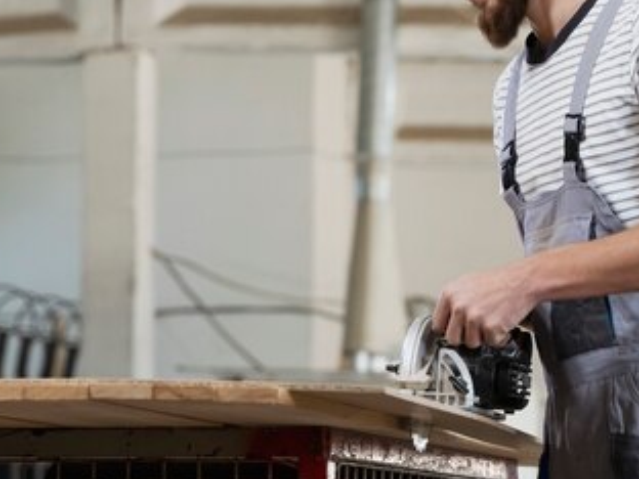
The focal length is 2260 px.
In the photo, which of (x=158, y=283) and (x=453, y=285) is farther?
(x=158, y=283)

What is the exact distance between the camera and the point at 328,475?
264 centimetres

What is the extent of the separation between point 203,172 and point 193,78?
28.0 inches

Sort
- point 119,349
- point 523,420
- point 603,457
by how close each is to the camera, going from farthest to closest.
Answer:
point 119,349 > point 523,420 > point 603,457

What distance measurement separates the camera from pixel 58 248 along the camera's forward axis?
57.1 ft

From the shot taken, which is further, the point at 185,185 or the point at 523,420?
the point at 185,185

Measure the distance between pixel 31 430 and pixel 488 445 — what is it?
0.70 metres

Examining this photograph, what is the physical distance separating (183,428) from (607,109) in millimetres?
632

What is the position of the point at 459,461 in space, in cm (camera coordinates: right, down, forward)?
(20, 31, 315)

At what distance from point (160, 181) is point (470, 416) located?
546 inches

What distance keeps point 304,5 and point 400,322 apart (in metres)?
2.17

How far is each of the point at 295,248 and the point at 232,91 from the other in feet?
4.29

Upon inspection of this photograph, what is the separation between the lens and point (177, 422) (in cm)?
266

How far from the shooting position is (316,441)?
8.70 feet

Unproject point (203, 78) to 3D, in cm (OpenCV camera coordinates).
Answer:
(-83, -116, 1630)

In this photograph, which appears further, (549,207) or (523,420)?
(523,420)

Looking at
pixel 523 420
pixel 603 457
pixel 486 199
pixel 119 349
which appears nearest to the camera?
pixel 603 457

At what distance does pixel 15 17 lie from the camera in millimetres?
14956

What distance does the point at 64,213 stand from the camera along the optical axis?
17432mm

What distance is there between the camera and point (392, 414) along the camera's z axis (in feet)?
8.54

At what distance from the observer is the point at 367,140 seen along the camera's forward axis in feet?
46.0

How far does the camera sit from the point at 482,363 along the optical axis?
270 centimetres

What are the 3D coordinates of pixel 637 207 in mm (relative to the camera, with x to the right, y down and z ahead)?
(371, -37, 2624)
